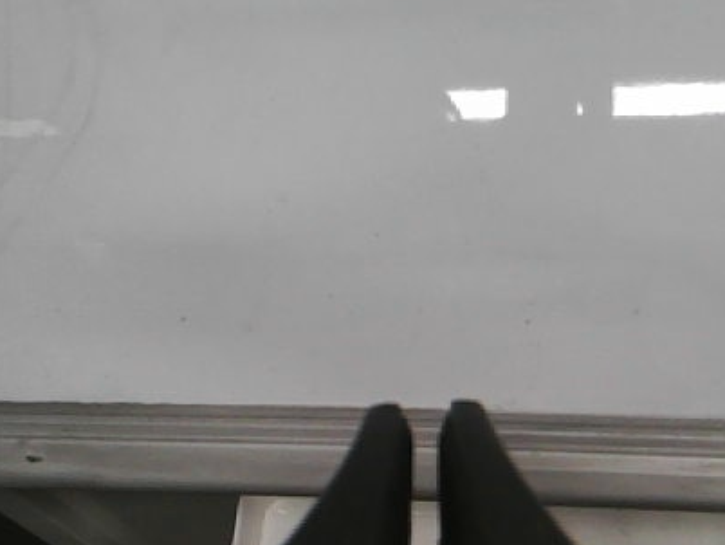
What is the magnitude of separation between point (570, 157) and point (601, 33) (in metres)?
0.025

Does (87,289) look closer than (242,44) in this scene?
No

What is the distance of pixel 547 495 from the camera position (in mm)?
192

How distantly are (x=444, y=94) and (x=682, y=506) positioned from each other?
10.0 centimetres

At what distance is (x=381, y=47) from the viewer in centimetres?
17.7

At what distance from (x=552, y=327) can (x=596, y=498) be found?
0.038m

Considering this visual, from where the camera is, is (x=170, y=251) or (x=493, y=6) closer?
(x=493, y=6)

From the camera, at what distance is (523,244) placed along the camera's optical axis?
182 millimetres

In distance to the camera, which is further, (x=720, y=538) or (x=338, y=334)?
(x=720, y=538)

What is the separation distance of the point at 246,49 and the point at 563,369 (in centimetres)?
9.5

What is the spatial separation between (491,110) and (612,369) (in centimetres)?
6.0

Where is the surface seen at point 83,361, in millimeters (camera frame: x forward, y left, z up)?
(210, 63, -20)

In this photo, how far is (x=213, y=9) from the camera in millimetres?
182

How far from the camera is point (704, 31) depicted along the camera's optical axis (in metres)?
0.163

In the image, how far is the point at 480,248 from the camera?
0.184 meters

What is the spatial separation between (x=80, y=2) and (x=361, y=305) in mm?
86

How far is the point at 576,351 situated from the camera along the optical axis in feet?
0.610

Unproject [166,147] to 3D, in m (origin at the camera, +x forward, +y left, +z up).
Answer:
(0.192, 0.042, 0.027)

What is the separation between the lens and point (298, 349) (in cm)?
19.9

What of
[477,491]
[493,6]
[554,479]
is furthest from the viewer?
[554,479]

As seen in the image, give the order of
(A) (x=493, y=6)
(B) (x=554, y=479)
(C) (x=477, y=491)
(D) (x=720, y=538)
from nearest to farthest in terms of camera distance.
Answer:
1. (C) (x=477, y=491)
2. (A) (x=493, y=6)
3. (B) (x=554, y=479)
4. (D) (x=720, y=538)

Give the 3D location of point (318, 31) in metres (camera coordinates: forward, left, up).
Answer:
(0.178, 0.009, 0.049)

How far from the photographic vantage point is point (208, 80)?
18.6 cm
